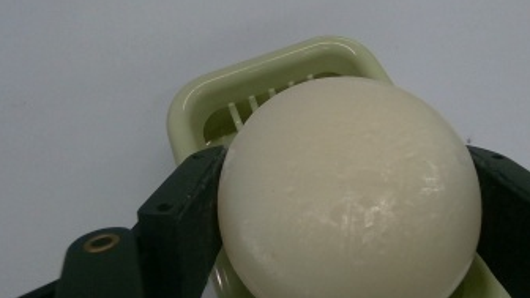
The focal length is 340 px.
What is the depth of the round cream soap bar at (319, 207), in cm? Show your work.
Real size ≈ 6.0 cm
Edges: (218, 207), (480, 207)
Size in the image = 480 - 218 = 262 px
Distance = focal length · real size / size in the image = 340 · 6.0 / 262 = 7.8 cm
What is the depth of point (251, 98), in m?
0.140
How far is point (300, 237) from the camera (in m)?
0.070
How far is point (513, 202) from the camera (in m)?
0.075
